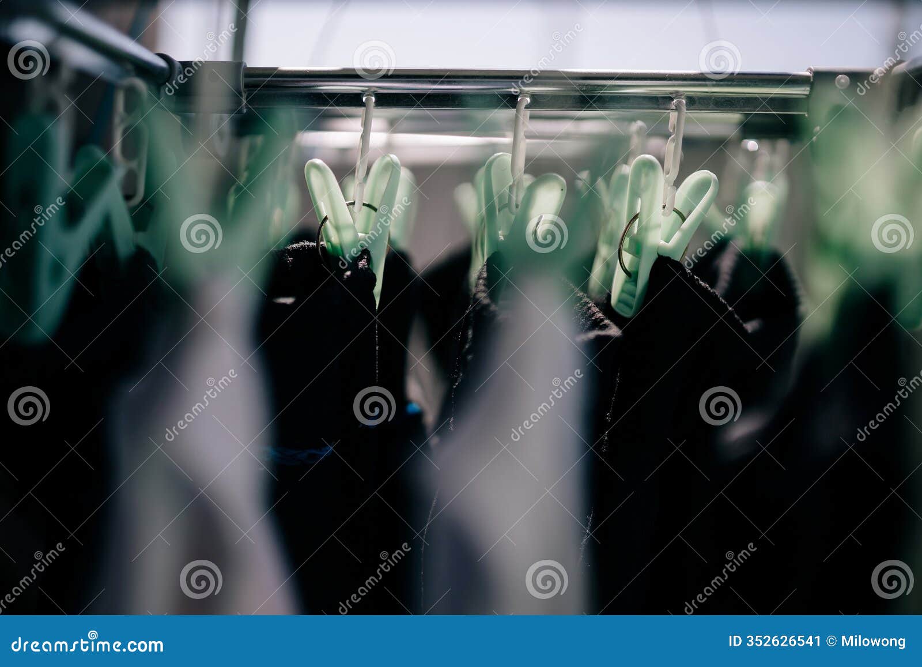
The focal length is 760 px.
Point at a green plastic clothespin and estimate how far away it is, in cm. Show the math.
Pixel: (639, 236)
Endpoints: (626, 316), (650, 155)
Span in the image = sqrt((650 - 626)^2 + (316 - 155)^2) = 163 px
True span ≈ 6.6 cm
Depth = focal length * true span / span in the image = 760 * 6.6 / 163 = 30.8 cm
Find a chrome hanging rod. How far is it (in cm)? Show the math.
Pixel: (534, 86)
Endpoints: (244, 86), (806, 90)
Span in the image = sqrt((806 - 244)^2 + (90 - 86)^2) = 562 px
True span ≈ 25.1 cm
Depth = focal length * true span / span in the image = 760 * 25.1 / 562 = 33.9 cm
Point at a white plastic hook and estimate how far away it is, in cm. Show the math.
Pixel: (362, 153)
Endpoints: (354, 217), (370, 93)
Span in the image = sqrt((370 - 354)^2 + (217 - 93)^2) = 125 px
True span ≈ 5.4 cm
Depth = focal length * true span / span in the image = 760 * 5.4 / 125 = 32.8 cm
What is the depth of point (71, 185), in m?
0.325
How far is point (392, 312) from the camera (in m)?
0.330
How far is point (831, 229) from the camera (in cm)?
32.8
